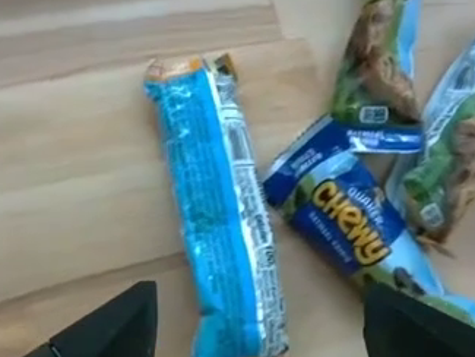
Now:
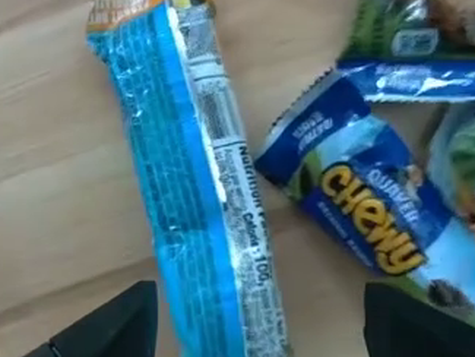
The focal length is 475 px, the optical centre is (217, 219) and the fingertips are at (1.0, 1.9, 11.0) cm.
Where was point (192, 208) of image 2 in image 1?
[217, 206]
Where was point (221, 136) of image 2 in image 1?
[241, 158]
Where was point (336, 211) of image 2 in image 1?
[324, 217]
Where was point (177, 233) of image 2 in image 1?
[204, 224]
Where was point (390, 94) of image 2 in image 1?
[358, 147]
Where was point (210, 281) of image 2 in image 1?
[230, 259]
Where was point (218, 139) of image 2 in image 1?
[238, 160]
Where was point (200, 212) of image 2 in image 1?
[223, 210]
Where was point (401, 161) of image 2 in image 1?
[370, 183]
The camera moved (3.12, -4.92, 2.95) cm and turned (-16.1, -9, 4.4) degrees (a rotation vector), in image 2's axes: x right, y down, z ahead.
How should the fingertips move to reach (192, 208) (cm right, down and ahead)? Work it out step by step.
Match in image 1: (217, 206)
Lens distortion: small
With the camera's turn undone = (217, 206) rotated by (16.1, 9, -4.4) degrees = (288, 64)
Disparity in y = 64 - 208 = -144 px
Pixels from centre = 64 - 219 = -155 px
Depth = (focal length * move down - pixels from centre * move ahead) / disparity = (475 * (-4.92) - (-155) * 2.95) / (-144) = (-2337 - (-457.25)) / (-144) = -1879.75 / (-144) = 13.1 cm
Right of the camera = (x - centre x) * depth / focal length = (192 - 217) * 13.1 / 475 = -0.7 cm
Down from the camera = (y - centre y) * depth / focal length = (208 - 219) * 13.1 / 475 = -0.3 cm
Offset = (right, down, depth) - fingertips = (-0.7, -0.3, 13.1) - (1.0, 1.9, 11.0) = (-1.7, -2.2, 2.1) cm
Would the fingertips close on that exact spot? no
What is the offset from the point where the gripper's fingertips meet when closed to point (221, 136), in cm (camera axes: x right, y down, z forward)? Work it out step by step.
Match in image 1: (241, 158)
Lens distortion: small
With the camera's turn undone = (241, 158) rotated by (16.1, 9, -4.4) degrees = (312, 5)
Disparity in y = 5 - 136 = -131 px
Pixels from centre = 5 - 219 = -214 px
Depth = (focal length * move down - pixels from centre * move ahead) / disparity = (475 * (-4.92) - (-214) * 2.95) / (-131) = (-2337 - (-631.3)) / (-131) = -1705.7 / (-131) = 13.0 cm
Right of the camera = (x - centre x) * depth / focal length = (221 - 217) * 13.0 / 475 = 0.1 cm
Down from the camera = (y - centre y) * depth / focal length = (136 - 219) * 13.0 / 475 = -2.3 cm
Offset = (right, down, depth) - fingertips = (0.1, -2.3, 13.0) - (1.0, 1.9, 11.0) = (-0.9, -4.2, 2.0) cm
Would the fingertips close on that exact spot? no
